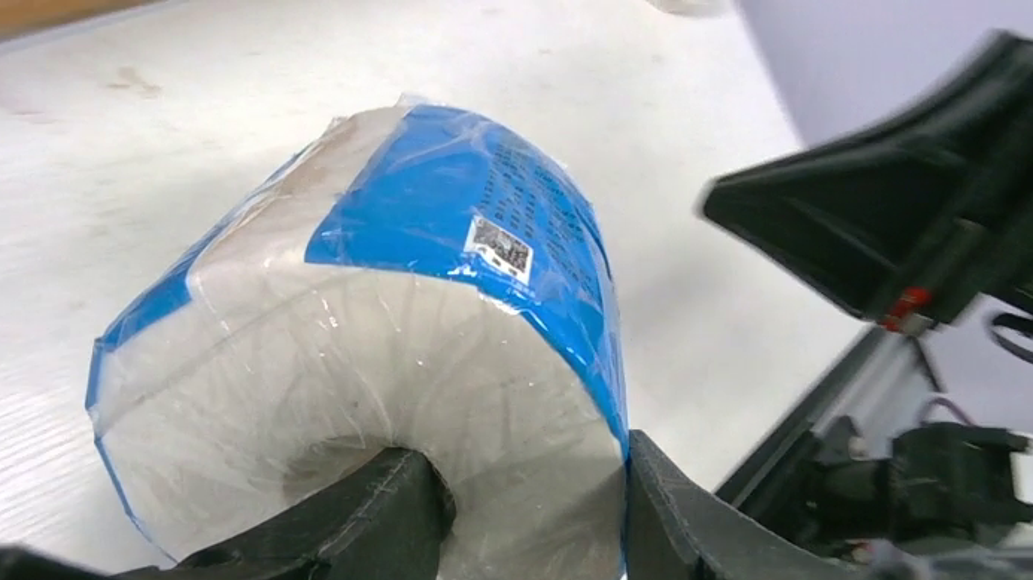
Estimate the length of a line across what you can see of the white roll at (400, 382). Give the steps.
Real span ≈ 10.3 cm
Endpoints: (88, 409), (620, 364)
Span in the image = √((620 − 88)² + (409 − 364)²) = 534 px
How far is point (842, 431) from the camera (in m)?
0.581
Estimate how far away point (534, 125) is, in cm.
43.8
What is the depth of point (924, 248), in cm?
23.1
